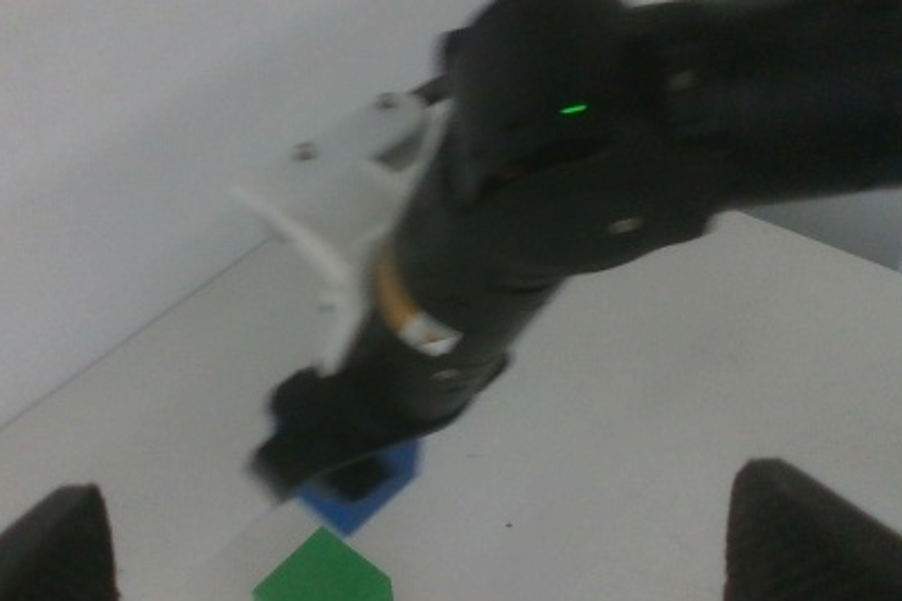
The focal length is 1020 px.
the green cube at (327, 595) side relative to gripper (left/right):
Left
